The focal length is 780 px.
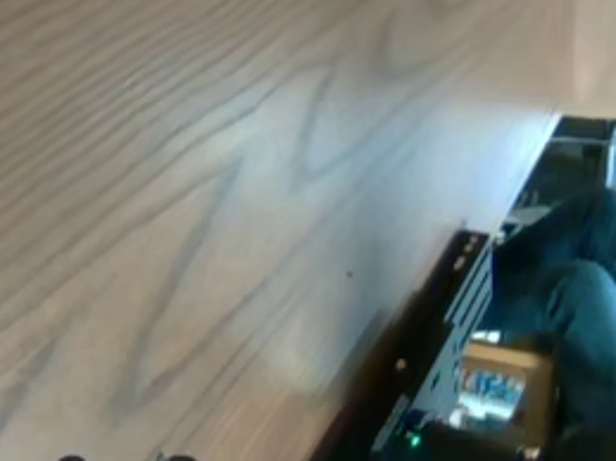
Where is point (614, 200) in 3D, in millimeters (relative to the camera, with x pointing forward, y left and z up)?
(2035, -707, 71)

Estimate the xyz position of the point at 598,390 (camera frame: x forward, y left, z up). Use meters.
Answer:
(1.711, -0.564, -0.322)

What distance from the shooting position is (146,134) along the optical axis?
0.25 m

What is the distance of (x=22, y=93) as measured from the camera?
0.20 meters

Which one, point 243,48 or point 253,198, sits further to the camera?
point 253,198

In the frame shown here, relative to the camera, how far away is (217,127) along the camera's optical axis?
292mm

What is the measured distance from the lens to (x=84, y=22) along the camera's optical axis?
0.717 feet

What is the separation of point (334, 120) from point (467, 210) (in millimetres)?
261

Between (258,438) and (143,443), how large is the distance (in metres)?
0.09

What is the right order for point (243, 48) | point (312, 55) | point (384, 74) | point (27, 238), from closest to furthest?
point (27, 238)
point (243, 48)
point (312, 55)
point (384, 74)

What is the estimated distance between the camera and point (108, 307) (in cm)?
24.9

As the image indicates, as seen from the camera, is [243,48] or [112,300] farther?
[243,48]

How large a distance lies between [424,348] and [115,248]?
0.981 feet

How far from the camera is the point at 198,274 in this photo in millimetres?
295

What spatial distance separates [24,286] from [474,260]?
1.377ft

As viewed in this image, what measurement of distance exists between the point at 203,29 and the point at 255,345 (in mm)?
143

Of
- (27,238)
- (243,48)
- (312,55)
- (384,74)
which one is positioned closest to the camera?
(27,238)

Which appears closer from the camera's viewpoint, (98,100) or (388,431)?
(98,100)

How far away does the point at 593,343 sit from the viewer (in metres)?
1.71

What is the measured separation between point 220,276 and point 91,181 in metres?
0.09

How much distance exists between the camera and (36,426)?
0.23 m

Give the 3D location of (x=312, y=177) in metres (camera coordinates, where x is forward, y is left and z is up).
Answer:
(0.373, -0.001, 0.025)

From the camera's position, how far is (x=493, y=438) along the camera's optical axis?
0.45 meters
